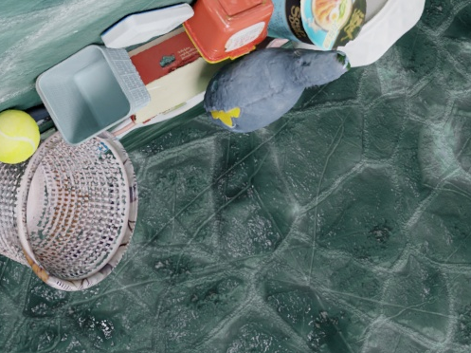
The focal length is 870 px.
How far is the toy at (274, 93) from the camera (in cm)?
108.2
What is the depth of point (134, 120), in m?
1.332
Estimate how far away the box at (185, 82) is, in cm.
115.4
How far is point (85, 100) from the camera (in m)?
0.959
